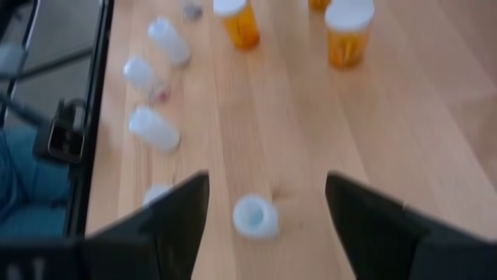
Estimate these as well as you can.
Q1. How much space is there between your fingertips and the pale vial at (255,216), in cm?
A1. 10.1 cm.

